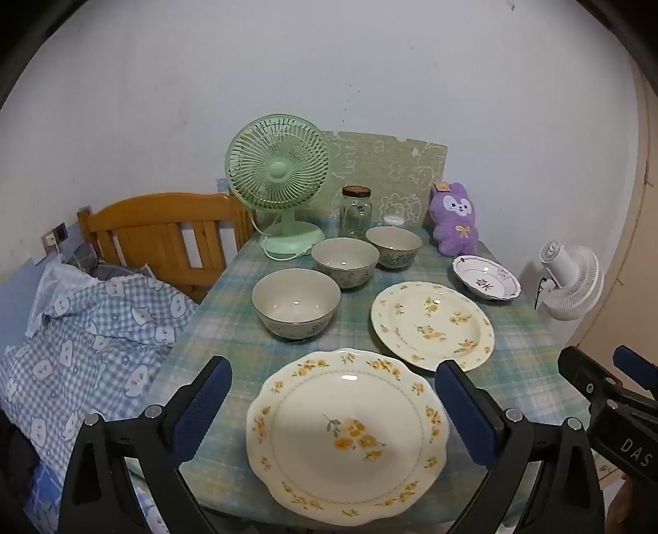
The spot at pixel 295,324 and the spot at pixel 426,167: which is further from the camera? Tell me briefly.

The spot at pixel 426,167 is deeper.

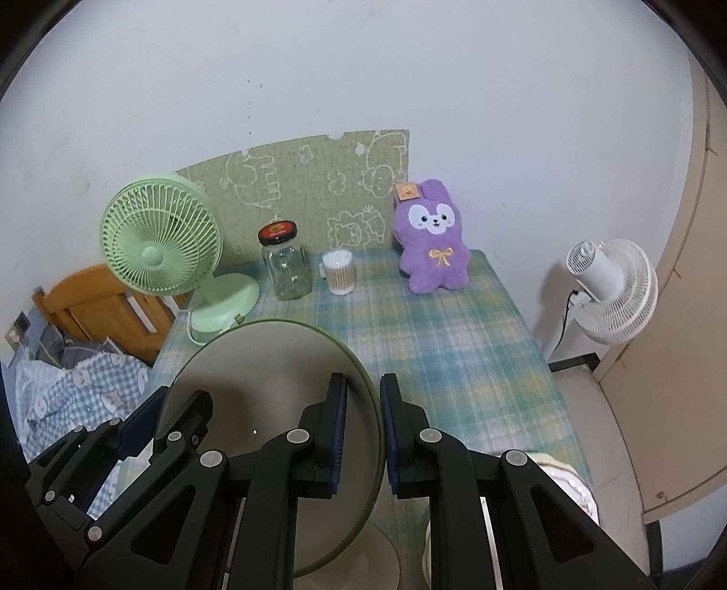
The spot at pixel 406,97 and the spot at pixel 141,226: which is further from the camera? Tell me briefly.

The spot at pixel 406,97 is deeper.

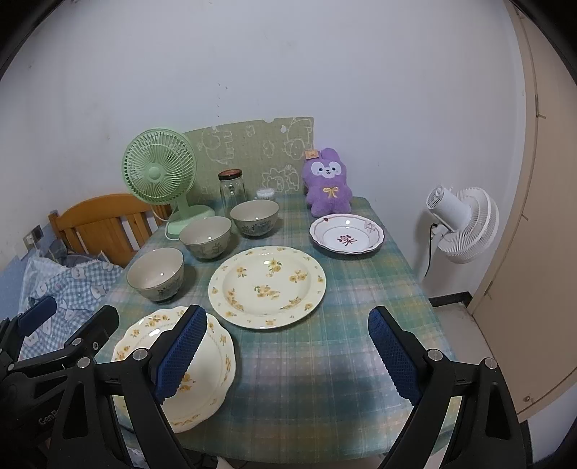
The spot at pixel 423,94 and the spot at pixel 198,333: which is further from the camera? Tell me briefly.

The spot at pixel 423,94 is deeper.

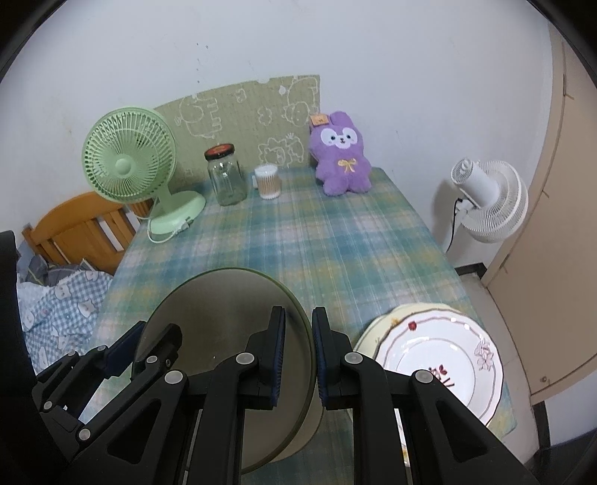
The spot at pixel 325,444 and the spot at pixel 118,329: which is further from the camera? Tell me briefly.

The spot at pixel 118,329 is deeper.

